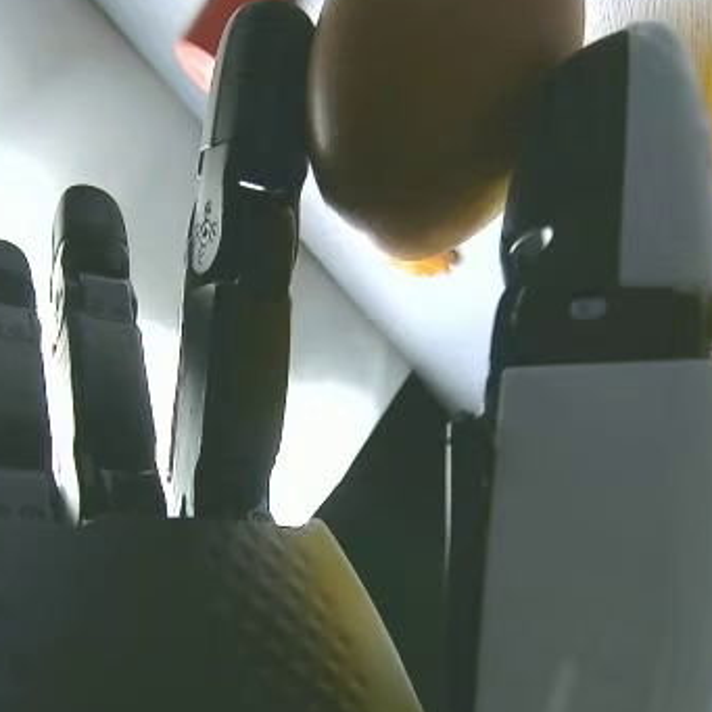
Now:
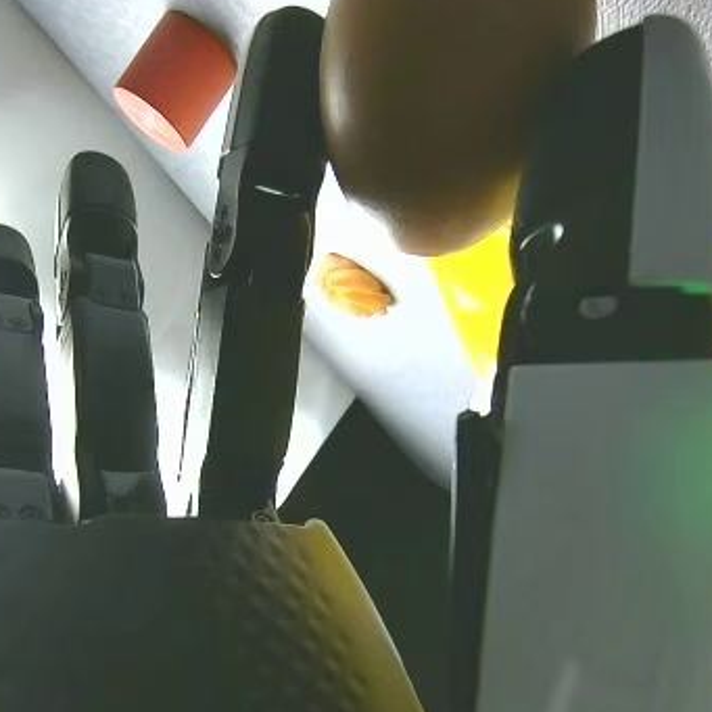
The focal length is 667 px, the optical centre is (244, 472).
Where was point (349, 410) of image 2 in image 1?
[405, 384]
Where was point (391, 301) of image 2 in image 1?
[455, 259]
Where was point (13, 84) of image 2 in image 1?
[68, 60]
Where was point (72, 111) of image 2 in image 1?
[125, 85]
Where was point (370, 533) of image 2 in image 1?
[428, 510]
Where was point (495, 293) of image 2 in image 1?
hidden
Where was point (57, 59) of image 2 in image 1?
[109, 33]
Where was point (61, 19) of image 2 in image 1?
out of view
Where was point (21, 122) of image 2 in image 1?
[77, 97]
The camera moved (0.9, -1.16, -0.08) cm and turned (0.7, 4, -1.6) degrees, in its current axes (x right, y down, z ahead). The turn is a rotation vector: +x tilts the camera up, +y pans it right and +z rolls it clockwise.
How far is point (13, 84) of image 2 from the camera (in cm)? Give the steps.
Match in image 1: (68, 60)
Lens distortion: too large to triangulate
Estimated depth ≈ 29.6 cm
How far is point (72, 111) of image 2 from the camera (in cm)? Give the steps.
Match in image 1: (125, 85)
Lens distortion: too large to triangulate
Estimated depth ≈ 32.0 cm
